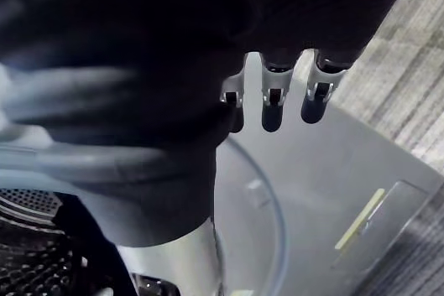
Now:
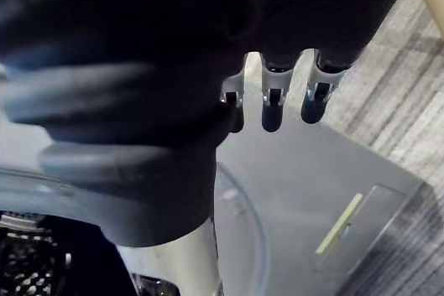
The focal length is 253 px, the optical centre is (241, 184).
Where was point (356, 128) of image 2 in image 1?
[375, 126]
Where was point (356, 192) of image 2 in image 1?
[378, 188]
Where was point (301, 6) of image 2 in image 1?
on the gripper
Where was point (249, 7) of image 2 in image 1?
on the gripper
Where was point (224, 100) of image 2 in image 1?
on the gripper
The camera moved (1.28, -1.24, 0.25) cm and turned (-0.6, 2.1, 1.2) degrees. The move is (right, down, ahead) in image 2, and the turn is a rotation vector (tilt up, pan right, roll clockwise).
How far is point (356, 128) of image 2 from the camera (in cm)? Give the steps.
Same point in image 1: (375, 126)
Lens distortion: small
Without the rotation = (375, 126) rotated by (0.6, -2.1, -1.2) degrees = (362, 122)
Parallax in x = 362 - 356 = 6 px, too small to triangulate
Depth by eye ~ 49.0 cm
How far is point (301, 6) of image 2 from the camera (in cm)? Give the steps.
Same point in image 1: it moves with the camera, so can't triangulate
Depth by eye ~ 5.0 cm
